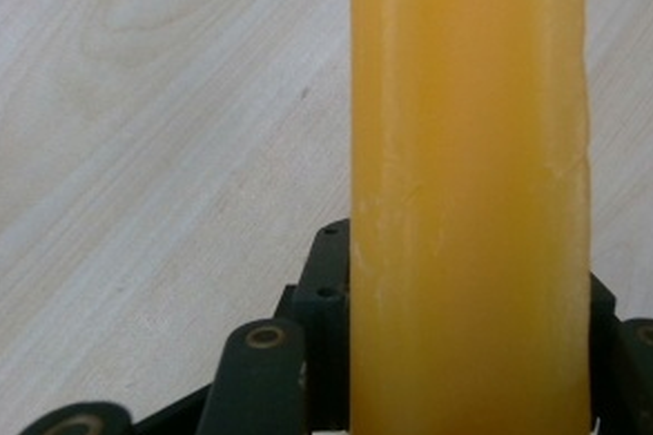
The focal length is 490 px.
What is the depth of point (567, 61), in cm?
6.7
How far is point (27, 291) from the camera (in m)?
0.155
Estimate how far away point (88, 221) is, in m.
0.161
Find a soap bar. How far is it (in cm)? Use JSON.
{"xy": [469, 217], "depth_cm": 6.4}
